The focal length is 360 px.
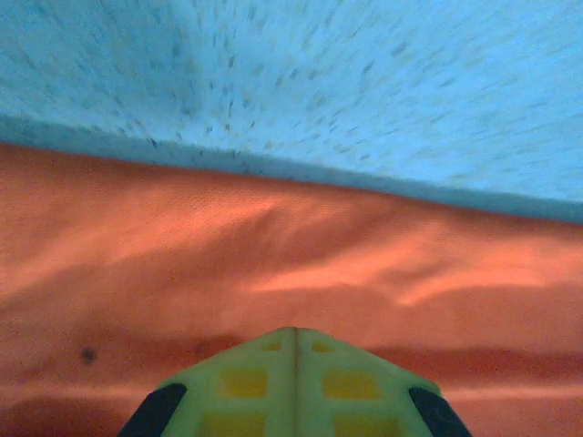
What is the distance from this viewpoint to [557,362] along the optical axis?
8.18 inches

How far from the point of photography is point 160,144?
15.6 centimetres

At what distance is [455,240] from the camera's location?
18.6 centimetres

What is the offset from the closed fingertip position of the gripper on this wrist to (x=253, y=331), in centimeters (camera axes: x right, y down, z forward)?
(-2.0, 2.1, 7.8)

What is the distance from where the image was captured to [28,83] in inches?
5.67

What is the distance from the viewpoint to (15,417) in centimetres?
15.1

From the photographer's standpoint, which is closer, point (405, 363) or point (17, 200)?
point (17, 200)

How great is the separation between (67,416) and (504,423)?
0.770ft

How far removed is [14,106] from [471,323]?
244mm

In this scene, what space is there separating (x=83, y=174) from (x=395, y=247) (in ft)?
0.491

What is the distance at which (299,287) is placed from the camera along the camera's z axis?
0.174m

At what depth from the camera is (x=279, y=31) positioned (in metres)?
0.156

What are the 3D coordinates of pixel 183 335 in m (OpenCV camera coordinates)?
(-0.050, 0.055, 0.164)

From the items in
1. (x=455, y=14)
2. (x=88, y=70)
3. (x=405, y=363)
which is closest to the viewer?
(x=88, y=70)

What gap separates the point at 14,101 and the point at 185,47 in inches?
2.88

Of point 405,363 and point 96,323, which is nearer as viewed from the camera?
point 96,323

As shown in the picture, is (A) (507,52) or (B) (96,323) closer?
(B) (96,323)

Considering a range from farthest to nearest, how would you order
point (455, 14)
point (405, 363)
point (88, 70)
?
point (405, 363) > point (455, 14) > point (88, 70)

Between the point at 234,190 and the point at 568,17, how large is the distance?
0.618ft

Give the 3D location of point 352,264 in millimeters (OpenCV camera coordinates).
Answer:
(30, 23, 178)

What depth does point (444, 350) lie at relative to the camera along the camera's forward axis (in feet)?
0.634

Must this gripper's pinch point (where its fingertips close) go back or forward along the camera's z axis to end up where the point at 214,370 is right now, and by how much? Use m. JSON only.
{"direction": "back", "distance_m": 0.024}

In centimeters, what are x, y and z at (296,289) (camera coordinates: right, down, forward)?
(0.2, 3.5, 17.5)

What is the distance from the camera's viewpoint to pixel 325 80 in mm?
163

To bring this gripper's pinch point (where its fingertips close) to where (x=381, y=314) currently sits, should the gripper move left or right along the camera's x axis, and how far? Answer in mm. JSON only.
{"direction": "right", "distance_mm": 46}

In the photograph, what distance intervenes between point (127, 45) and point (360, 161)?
11.4cm

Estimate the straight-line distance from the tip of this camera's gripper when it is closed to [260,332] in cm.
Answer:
8.2
